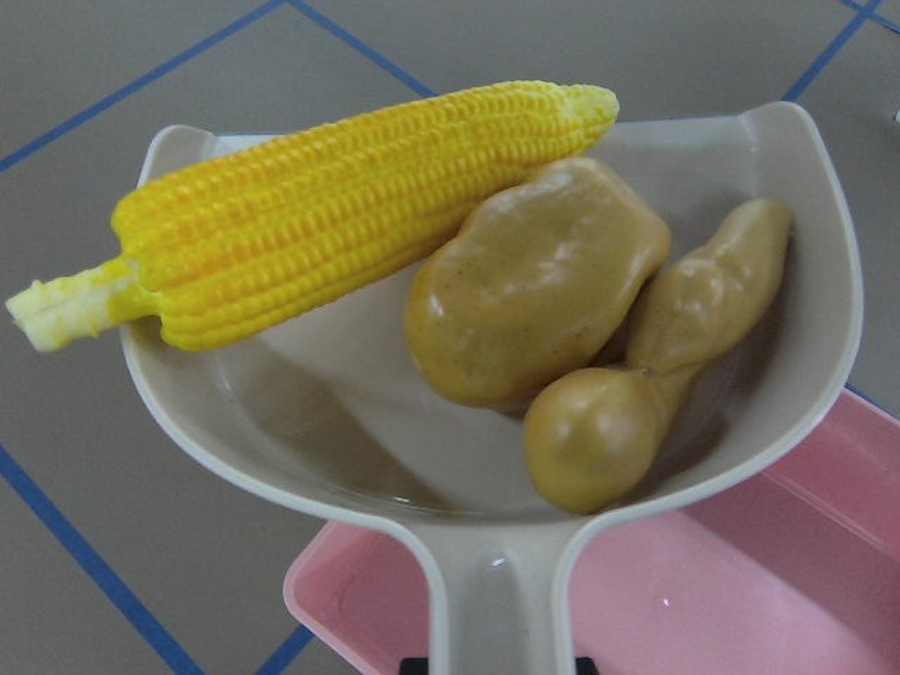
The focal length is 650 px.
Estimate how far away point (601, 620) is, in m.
0.363
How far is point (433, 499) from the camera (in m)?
0.196
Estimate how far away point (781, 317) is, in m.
0.207
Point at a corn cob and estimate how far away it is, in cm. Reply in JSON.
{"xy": [251, 238], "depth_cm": 17.6}
